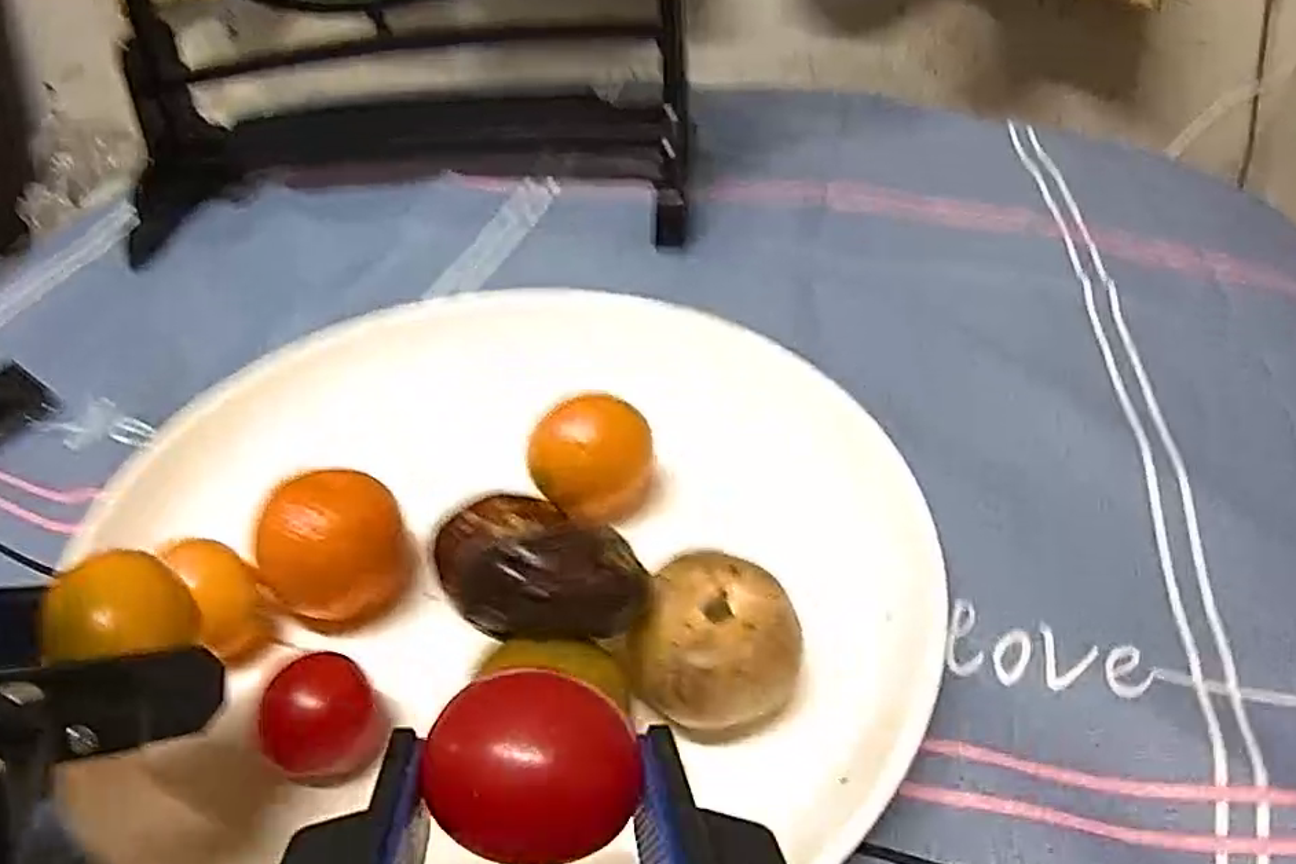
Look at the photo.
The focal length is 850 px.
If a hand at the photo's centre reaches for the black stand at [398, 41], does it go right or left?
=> Left.
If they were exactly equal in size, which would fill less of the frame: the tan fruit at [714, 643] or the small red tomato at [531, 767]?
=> The tan fruit.
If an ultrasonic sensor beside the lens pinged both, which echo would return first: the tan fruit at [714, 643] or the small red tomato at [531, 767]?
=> The small red tomato.
